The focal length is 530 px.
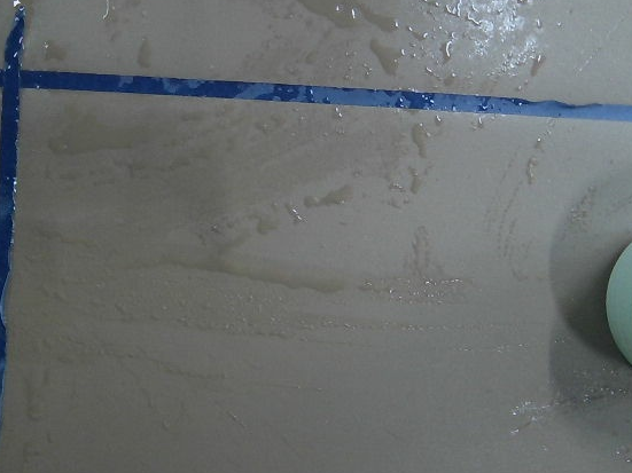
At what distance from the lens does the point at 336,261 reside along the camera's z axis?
0.311m

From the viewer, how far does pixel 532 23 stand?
324mm

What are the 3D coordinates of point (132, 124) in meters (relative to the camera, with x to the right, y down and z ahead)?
(-0.105, -0.064, 0.302)

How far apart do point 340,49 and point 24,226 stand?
0.206 m

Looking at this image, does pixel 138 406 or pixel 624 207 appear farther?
pixel 624 207

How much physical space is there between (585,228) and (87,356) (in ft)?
0.985

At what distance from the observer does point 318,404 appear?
0.308 metres

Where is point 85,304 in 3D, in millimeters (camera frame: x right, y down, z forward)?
(-130, 38, 297)

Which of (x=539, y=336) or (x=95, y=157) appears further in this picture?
(x=539, y=336)

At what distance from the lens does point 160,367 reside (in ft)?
0.985

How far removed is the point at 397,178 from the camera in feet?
1.033

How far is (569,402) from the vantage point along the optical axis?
12.64 inches

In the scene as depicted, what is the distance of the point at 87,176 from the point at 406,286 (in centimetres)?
19.4

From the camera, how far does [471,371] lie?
31.6 centimetres

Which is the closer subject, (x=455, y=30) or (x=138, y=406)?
(x=138, y=406)

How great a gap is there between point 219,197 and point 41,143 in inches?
4.10

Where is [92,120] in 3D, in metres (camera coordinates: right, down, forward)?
(-0.127, -0.066, 0.300)

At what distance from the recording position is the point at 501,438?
317 millimetres

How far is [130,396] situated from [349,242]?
0.153 m

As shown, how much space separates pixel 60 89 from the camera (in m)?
0.299

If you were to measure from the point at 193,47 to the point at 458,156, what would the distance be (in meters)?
0.166
